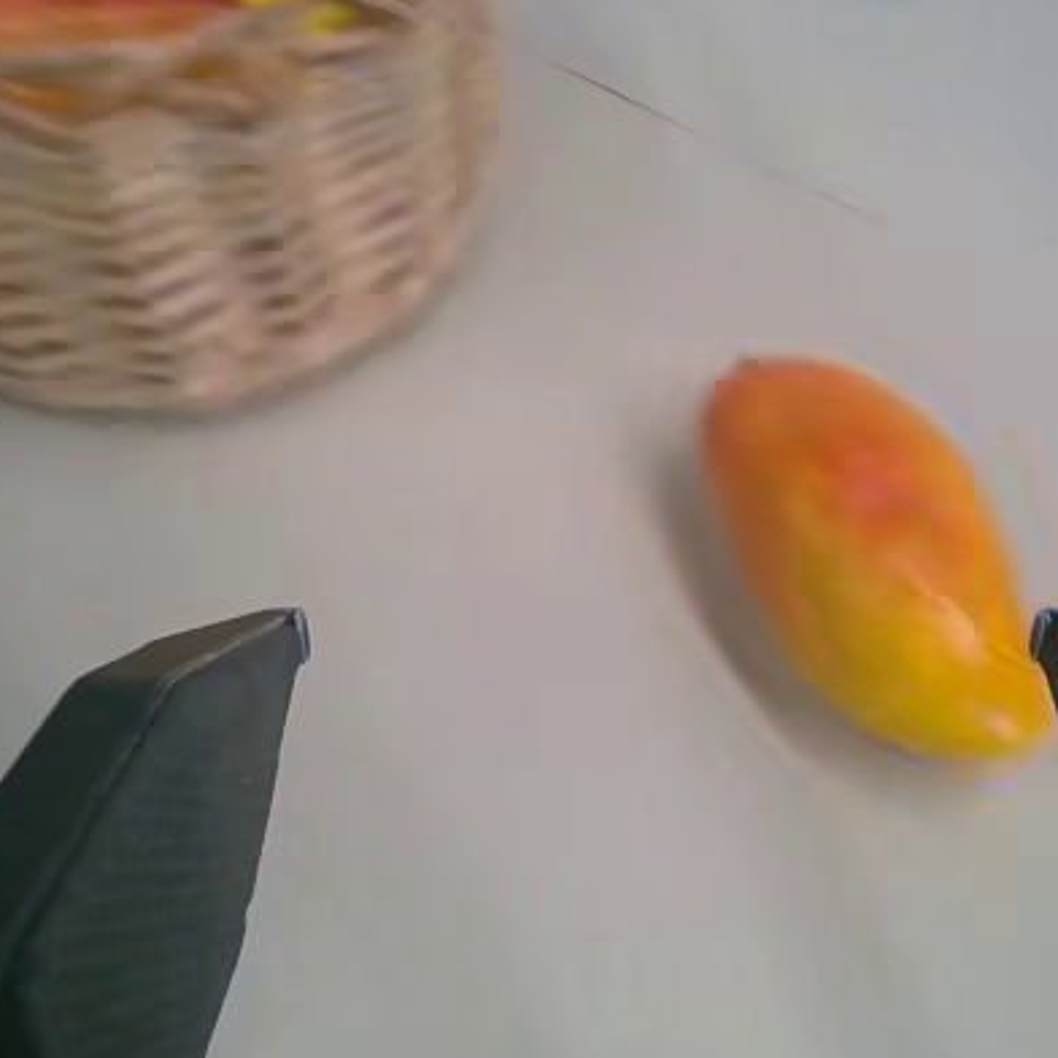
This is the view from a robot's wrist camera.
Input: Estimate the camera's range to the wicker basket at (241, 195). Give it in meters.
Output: 0.221 m.
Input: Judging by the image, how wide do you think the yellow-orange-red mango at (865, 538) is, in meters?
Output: 0.053 m.
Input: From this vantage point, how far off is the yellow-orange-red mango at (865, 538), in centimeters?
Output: 22.2 cm.
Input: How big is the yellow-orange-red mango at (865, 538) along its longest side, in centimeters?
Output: 9.6 cm.
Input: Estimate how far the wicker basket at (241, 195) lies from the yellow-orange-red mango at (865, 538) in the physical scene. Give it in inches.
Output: 5.8 in.
